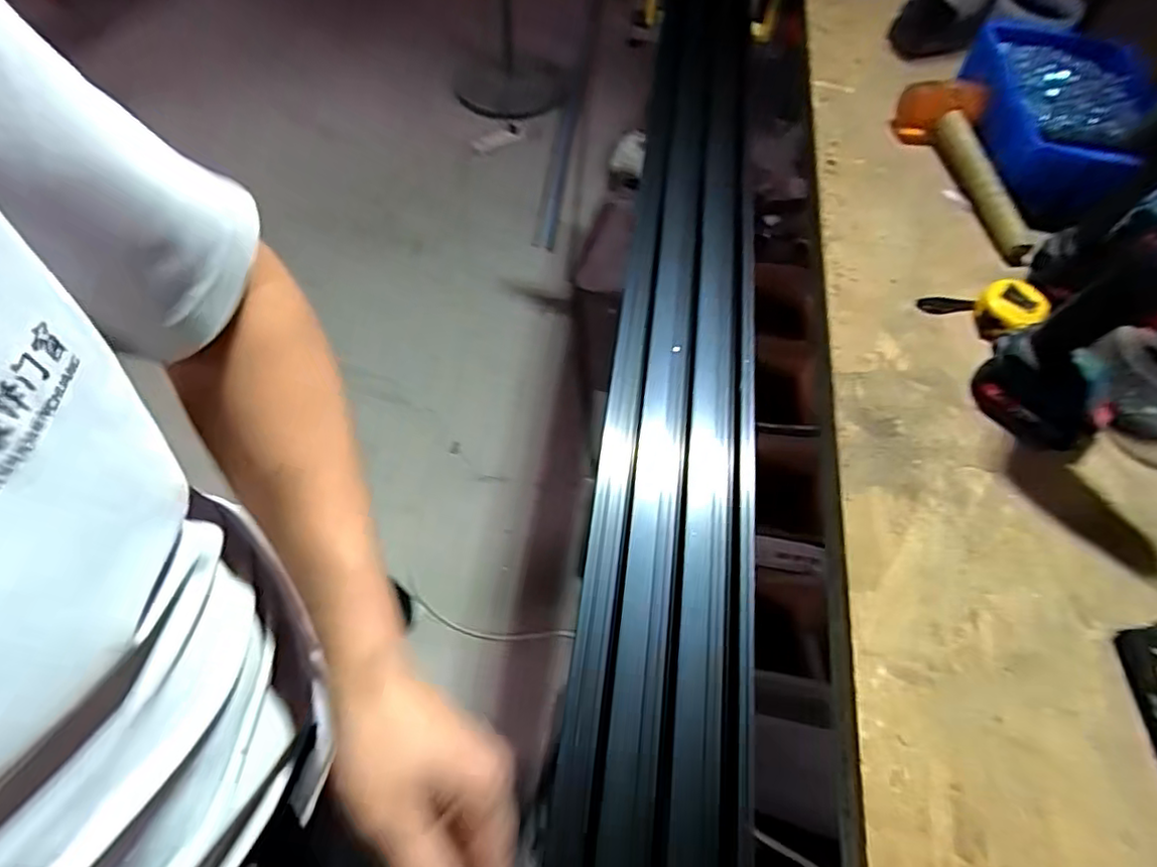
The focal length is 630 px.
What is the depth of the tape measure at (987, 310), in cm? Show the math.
Opposite edges: (915, 302), (1050, 310)
Real size ~ 14.6 cm
Size in the image = sqrt((1050 - 915)**2 + (310 - 302)**2) = 135 px
Depth = focal length * real size / size in the image = 630 * 14.6 / 135 = 68.1 cm
